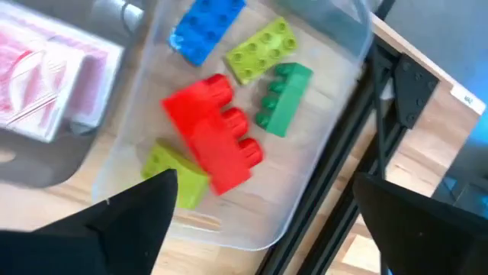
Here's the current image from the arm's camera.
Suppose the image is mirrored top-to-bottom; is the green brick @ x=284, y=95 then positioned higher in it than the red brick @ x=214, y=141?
no
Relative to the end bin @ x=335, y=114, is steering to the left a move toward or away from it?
away from
